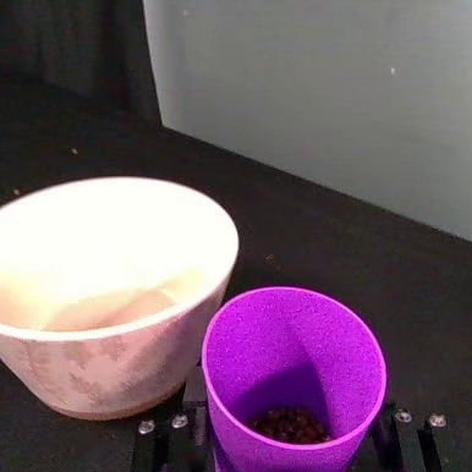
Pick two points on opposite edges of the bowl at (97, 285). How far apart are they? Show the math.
True size ~ 13.0 cm
Opposite edges: (10, 368), (198, 192)
Apparent size = sqrt((198 - 10)**2 + (368 - 192)**2) = 258 px
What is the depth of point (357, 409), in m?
0.154
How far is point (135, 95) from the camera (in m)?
0.892
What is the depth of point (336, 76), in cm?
73.9
